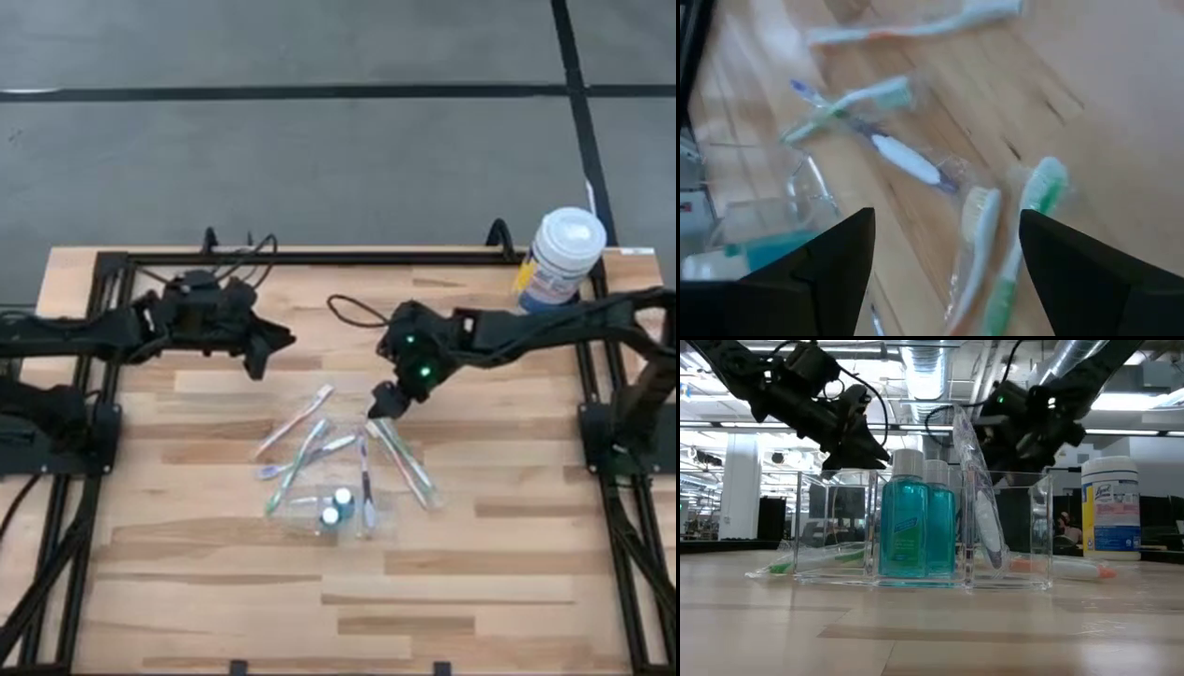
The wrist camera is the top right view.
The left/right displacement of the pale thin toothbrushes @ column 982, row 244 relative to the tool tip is 23 mm right.
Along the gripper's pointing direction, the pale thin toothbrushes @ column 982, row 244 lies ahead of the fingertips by 41 mm.
